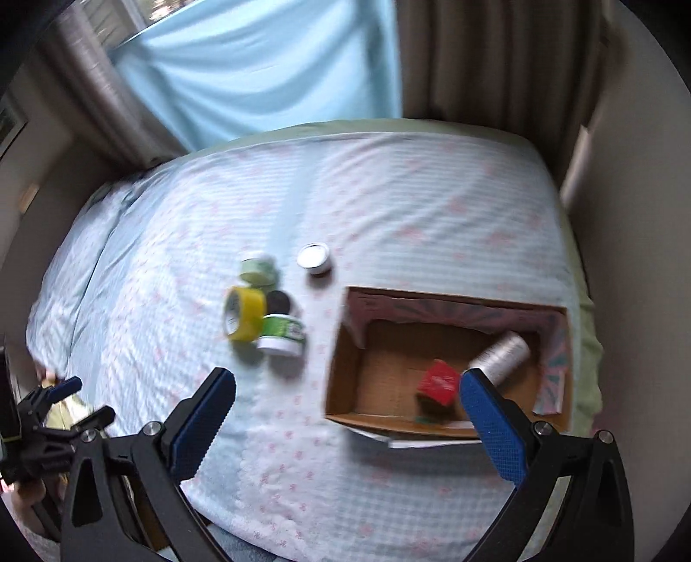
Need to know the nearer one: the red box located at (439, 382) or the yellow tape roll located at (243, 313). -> That would be the red box.
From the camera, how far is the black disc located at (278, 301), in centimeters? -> Its depth is about 43.2 cm.
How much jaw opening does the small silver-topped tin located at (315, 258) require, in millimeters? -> roughly 60 mm
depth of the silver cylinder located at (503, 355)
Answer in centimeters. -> The silver cylinder located at (503, 355) sits about 31.3 cm away.
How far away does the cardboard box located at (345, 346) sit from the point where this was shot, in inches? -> 13.7 in.
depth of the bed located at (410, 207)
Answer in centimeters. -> Around 49.6 cm.
